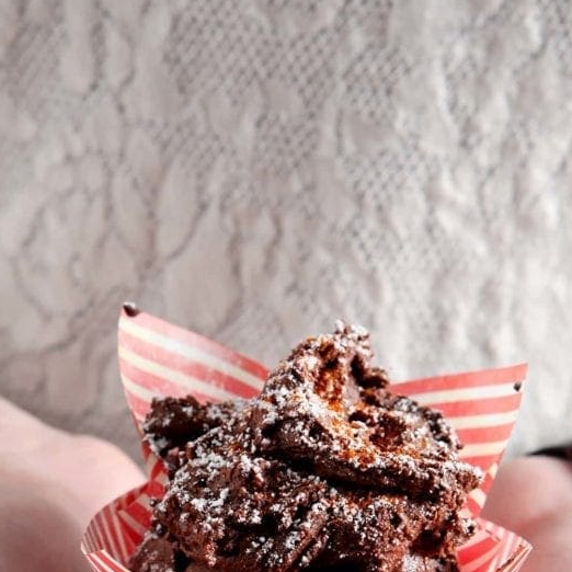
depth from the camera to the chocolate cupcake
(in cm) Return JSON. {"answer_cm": 30.8}
